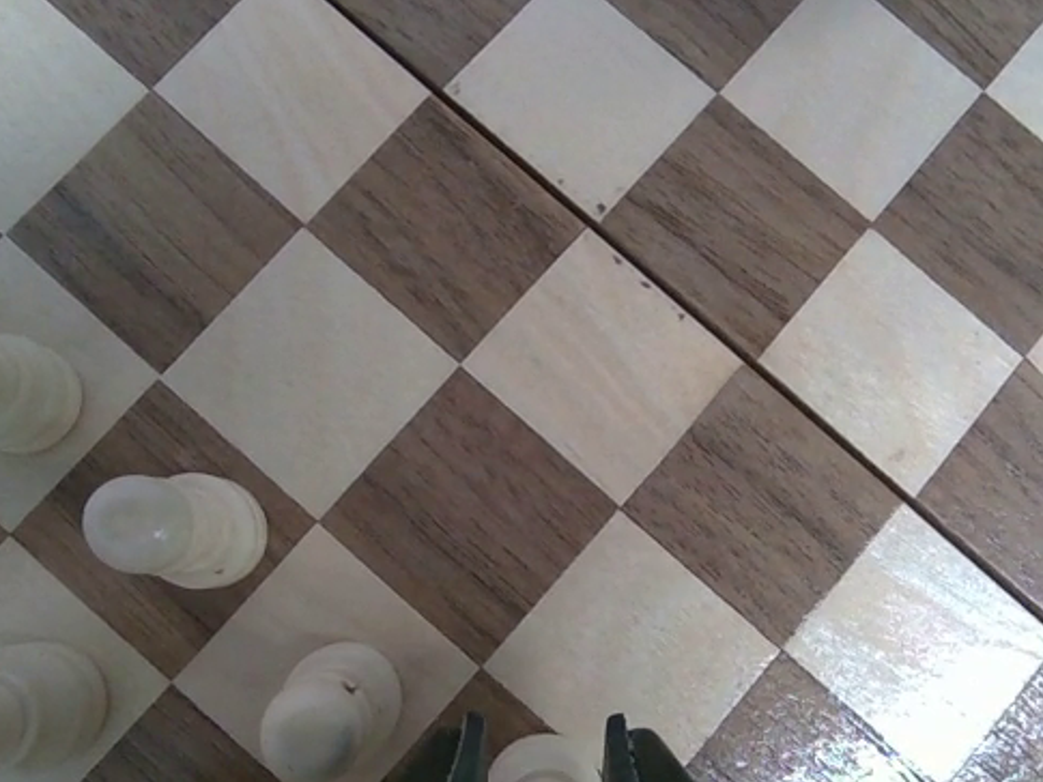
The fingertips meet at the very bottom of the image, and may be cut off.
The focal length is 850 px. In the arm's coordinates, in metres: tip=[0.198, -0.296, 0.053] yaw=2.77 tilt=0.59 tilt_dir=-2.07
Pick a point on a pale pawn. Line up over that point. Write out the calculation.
Pale pawn: at (3, 389)
Spot straight below the gripper: (548, 773)
Offset right in the picture ≈ -0.067 m
Offset up in the picture ≈ 0.046 m
Picture right, in the arm's axes = (cos(yaw), sin(yaw)) = (cos(2.77), sin(2.77)) = (-0.932, 0.363)
Picture up, in the arm's axes = (-sin(yaw), cos(yaw)) = (-0.363, -0.932)
Move = offset right × picture right + offset up × picture up = -0.067 × (-0.932, 0.363) + 0.046 × (-0.363, -0.932) = (0.046, -0.067) m
Goal = tip + move = (0.198, -0.296) + (0.046, -0.067) = (0.244, -0.363) m
Distance to move = √(0.046² + (-0.067)²) = 0.081 m
Lined up before moving (within 0.02 m)? 0.081 ≥ 0.02, so no
